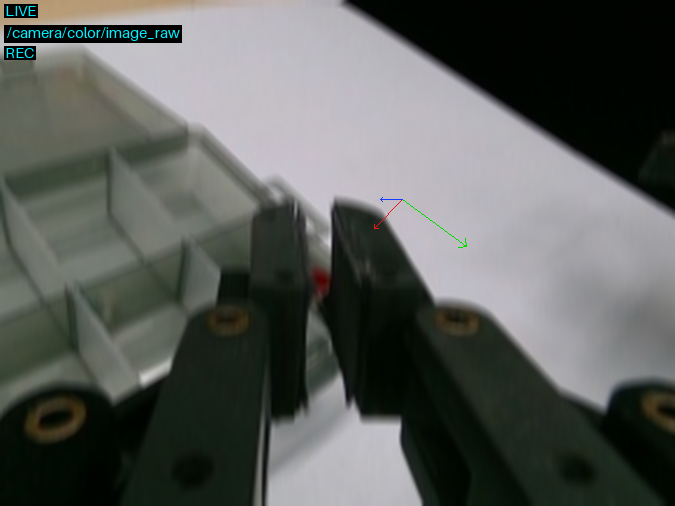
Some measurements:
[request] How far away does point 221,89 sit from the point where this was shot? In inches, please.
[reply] around 13.9 inches
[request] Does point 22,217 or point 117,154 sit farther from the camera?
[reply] point 117,154
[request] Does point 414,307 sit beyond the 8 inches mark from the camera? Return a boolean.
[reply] false
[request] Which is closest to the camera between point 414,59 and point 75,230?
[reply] point 75,230
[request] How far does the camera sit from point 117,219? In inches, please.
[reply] around 9.3 inches
